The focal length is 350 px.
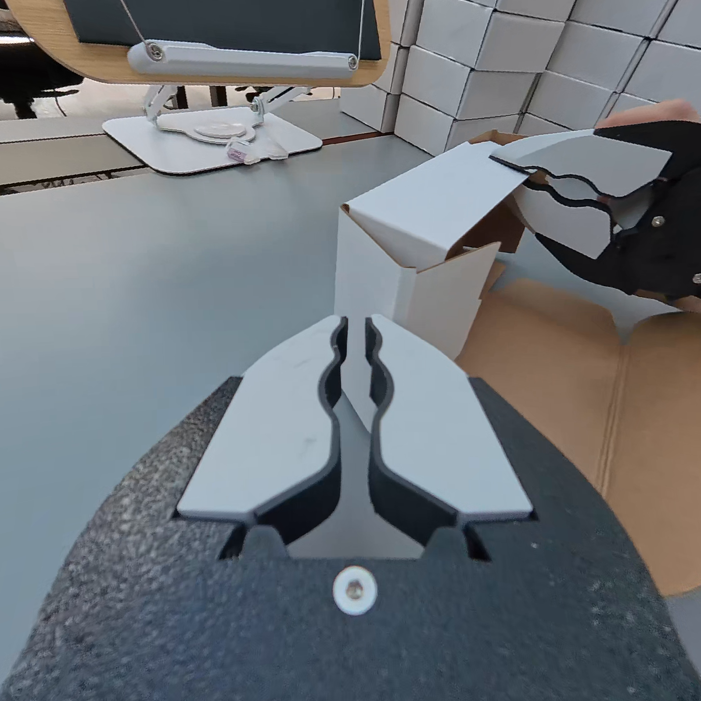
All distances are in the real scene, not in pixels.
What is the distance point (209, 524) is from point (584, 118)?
0.657 meters

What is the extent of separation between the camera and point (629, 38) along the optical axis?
422mm

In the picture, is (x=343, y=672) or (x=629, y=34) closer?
(x=343, y=672)

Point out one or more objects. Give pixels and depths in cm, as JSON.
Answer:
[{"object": "box", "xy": [397, 246], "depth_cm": 14.4}, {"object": "table", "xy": [96, 291], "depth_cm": 24.2}]

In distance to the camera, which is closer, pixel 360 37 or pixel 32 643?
pixel 32 643

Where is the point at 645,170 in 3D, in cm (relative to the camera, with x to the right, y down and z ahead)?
(16.2, -9.9, 19.0)

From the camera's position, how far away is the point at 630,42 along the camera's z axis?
42.2 centimetres

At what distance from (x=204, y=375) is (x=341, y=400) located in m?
0.082

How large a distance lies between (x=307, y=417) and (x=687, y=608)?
0.673 feet

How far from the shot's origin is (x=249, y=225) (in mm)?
322

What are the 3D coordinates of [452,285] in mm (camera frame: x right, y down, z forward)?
(45, -29, 153)

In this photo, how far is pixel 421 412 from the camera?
0.083 meters

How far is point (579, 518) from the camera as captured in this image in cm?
6.1

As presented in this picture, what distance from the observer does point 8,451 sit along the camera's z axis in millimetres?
167

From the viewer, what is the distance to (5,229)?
0.893ft

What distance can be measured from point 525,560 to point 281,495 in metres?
0.042

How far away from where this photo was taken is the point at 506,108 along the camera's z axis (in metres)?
0.501

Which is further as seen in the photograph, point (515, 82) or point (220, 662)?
point (515, 82)
